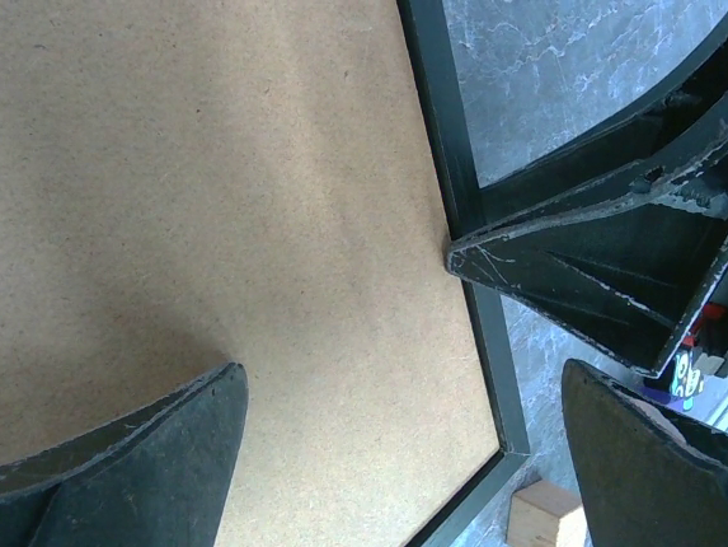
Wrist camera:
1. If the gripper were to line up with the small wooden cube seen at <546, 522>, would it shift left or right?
Right
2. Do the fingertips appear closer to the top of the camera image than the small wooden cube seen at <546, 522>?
Yes
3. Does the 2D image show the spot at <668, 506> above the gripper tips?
No
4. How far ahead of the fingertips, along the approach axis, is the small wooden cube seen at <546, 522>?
~1 cm
